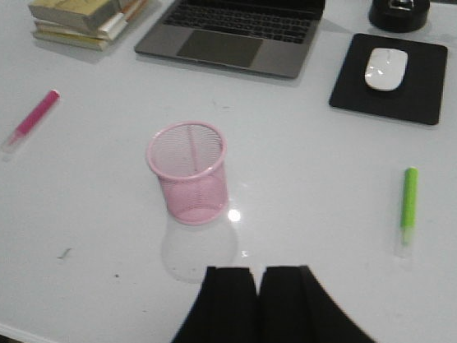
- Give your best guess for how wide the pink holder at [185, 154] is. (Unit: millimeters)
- My estimate is 75 millimeters.
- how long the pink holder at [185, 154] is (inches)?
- Estimated 4.9 inches.
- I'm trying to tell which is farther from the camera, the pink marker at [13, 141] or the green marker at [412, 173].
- The pink marker, by depth.
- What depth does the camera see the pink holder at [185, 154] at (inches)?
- The camera is 20.1 inches from the pink holder at [185, 154].
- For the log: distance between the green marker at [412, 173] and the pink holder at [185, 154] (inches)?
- That's roughly 11.5 inches.
